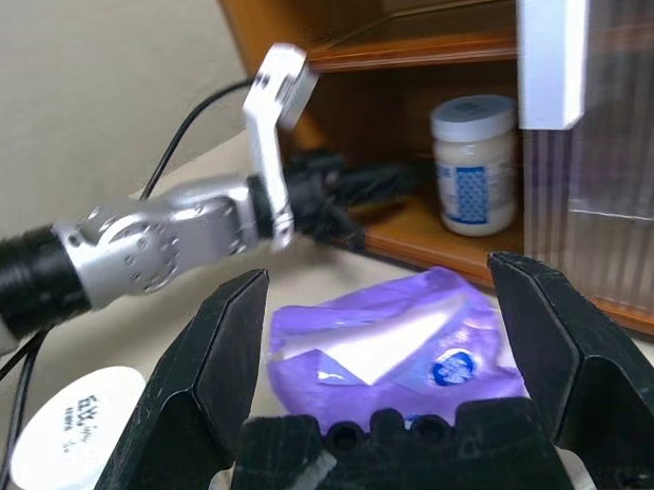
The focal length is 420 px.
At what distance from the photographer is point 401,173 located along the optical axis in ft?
1.02

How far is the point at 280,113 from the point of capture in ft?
0.81

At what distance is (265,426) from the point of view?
0.202 feet

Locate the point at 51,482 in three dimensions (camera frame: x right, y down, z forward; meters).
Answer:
(-0.096, 0.082, 0.141)

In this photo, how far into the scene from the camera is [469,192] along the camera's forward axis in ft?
0.92

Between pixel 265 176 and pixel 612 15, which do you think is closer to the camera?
pixel 612 15

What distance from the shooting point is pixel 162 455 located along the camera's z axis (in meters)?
0.06

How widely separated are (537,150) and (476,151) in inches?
1.77

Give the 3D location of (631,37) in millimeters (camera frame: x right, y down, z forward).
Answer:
(130, -89, 173)

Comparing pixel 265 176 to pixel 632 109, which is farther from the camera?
pixel 265 176

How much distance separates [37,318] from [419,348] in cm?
20.3

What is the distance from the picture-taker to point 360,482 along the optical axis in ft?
0.18

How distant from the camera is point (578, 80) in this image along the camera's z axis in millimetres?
173

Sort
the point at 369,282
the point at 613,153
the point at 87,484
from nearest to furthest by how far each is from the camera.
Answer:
the point at 87,484 < the point at 613,153 < the point at 369,282

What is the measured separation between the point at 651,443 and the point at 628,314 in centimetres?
21.0

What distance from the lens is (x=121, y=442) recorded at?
61 millimetres

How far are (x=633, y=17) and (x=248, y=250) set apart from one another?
0.24 metres
